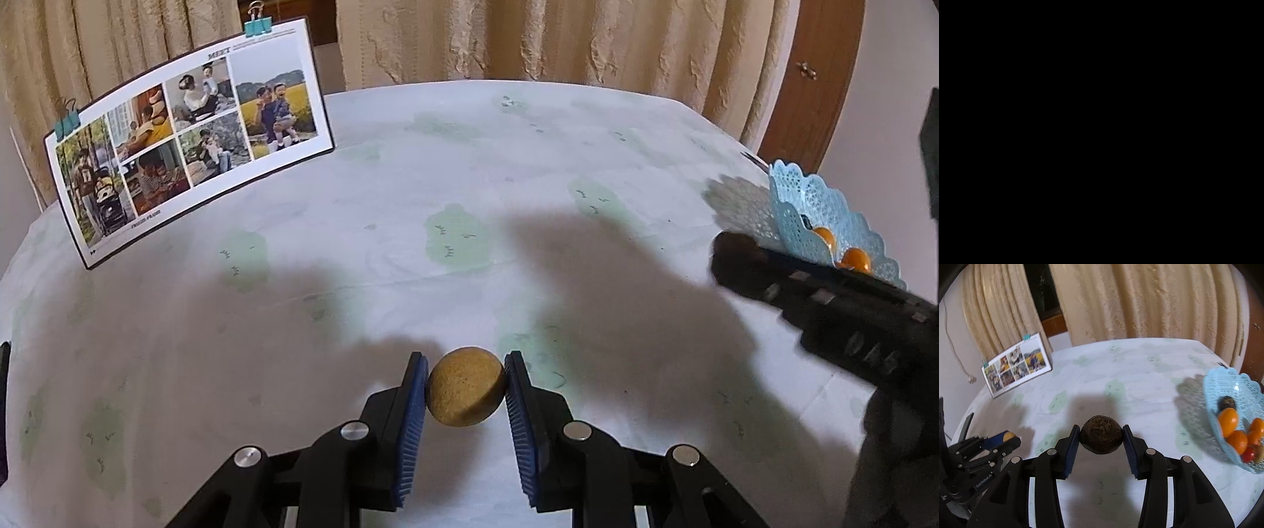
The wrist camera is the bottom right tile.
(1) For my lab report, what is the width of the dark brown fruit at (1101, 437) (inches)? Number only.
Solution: 1.5
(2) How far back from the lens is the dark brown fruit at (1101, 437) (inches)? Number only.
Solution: 4.1
